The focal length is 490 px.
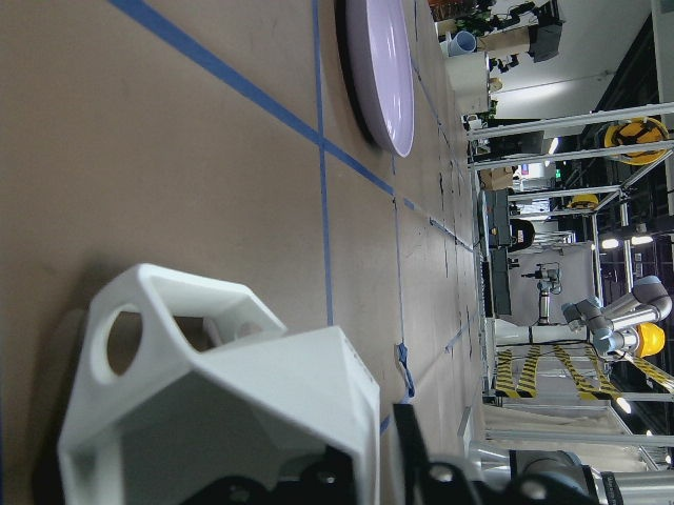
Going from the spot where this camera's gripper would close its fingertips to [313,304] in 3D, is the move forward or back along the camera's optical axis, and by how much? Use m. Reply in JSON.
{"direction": "forward", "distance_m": 0.152}

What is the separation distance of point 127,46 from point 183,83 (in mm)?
31

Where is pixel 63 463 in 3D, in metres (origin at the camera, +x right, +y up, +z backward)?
(-0.070, -0.053, -0.122)

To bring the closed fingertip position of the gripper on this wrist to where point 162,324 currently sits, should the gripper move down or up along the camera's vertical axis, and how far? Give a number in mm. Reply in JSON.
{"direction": "up", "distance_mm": 40}

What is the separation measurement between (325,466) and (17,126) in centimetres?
11.7

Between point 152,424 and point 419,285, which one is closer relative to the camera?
point 152,424

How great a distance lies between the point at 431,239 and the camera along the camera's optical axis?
84.6 cm

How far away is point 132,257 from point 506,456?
1.088 meters

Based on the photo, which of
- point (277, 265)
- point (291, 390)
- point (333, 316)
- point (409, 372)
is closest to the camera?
point (291, 390)

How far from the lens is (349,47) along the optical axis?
15.92 inches

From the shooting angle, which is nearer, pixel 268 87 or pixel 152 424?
pixel 152 424

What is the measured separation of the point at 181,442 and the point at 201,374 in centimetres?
4.1

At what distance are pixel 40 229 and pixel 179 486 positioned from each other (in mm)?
86

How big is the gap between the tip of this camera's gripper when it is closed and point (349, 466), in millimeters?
43

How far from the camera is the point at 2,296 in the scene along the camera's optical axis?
0.392ft

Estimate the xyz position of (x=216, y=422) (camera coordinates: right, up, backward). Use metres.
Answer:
(-0.037, -0.051, -0.145)

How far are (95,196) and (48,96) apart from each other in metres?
0.030

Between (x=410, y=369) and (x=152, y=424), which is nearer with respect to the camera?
(x=152, y=424)

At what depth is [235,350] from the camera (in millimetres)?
129

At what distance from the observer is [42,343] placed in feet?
0.422

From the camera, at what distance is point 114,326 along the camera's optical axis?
152 mm

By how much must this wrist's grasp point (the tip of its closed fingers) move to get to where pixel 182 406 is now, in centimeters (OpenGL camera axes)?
(-5.6, 1.5, 2.5)

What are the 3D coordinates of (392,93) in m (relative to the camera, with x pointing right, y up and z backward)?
(0.058, 0.181, -0.555)

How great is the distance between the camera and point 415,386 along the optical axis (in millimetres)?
619

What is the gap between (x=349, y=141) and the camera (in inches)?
16.26

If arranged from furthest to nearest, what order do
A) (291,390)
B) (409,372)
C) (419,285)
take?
(419,285) > (409,372) > (291,390)

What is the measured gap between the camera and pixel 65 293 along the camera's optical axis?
13.7 centimetres
